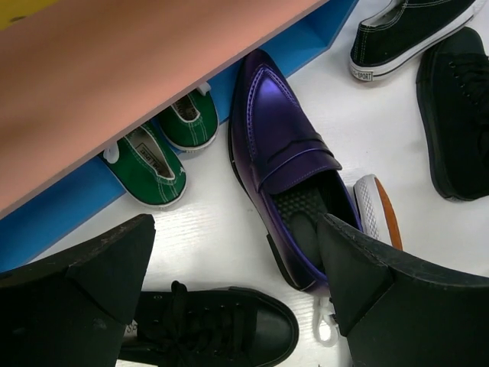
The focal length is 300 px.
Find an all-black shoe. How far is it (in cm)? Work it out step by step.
Position in the image: (454, 69)
Opposite edges: (453, 36), (453, 198)
Apparent span = 198 - 36 = 162 px
Real span ≈ 22.5 cm
Distance from the camera = focal length × real span / apparent span = 300 × 22.5 / 162 = 41.7 cm
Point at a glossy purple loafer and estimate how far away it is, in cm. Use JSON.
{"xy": [286, 168], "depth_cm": 30.2}
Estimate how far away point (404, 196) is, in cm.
40.0
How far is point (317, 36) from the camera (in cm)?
41.4
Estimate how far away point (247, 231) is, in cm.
36.8
